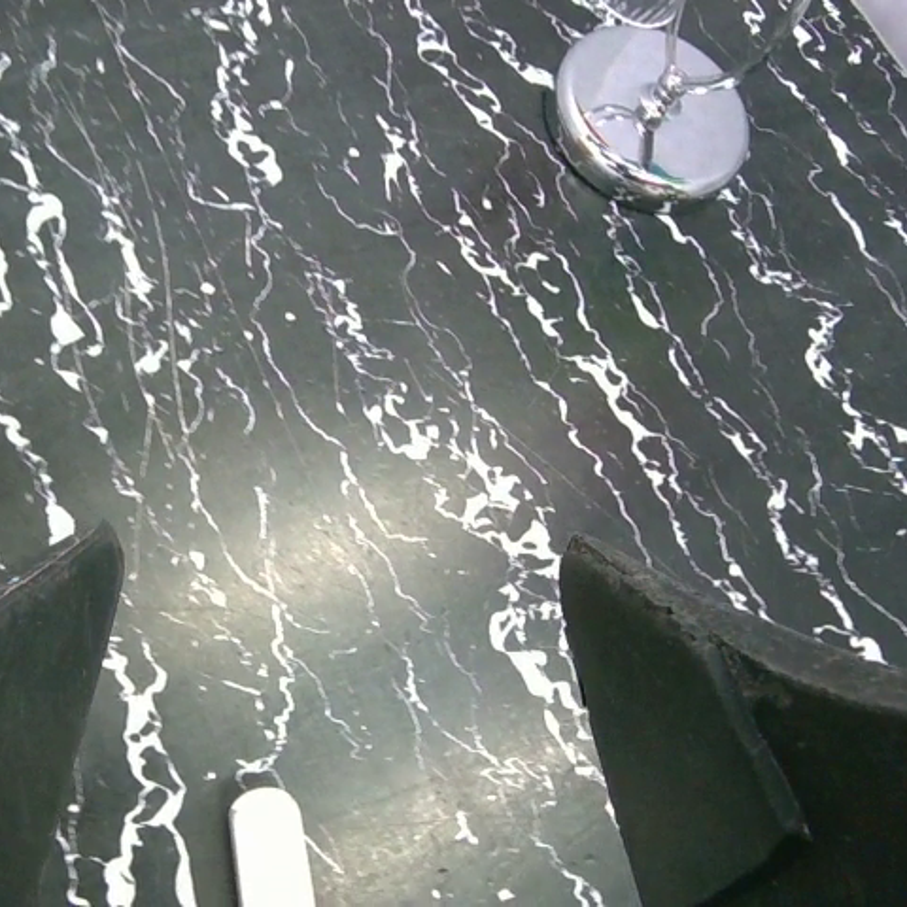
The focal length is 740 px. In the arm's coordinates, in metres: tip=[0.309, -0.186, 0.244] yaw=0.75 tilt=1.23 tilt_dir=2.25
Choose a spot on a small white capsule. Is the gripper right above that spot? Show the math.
Small white capsule: at (269, 851)
Going straight down, the gripper lands at: (247, 653)
Error right in the image: about 0.010 m
Error up in the image: about -0.083 m
Image right, in the arm's axes = (cos(yaw), sin(yaw)) = (cos(0.75), sin(0.75)) = (0.732, 0.682)
Image up, in the arm's axes = (-sin(yaw), cos(yaw)) = (-0.682, 0.732)
Move = error right * image right + error up * image up = 0.010 * (0.732, 0.682) + (-0.083) * (-0.682, 0.732) = (0.064, -0.054) m
Target = tip + move = (0.309, -0.186) + (0.064, -0.054) = (0.373, -0.240) m
Length of the move = sqrt(0.064^2 + (-0.054)^2) = 0.084 m
Lined up (within 0.02 m)? 0.084 >= 0.02, so no
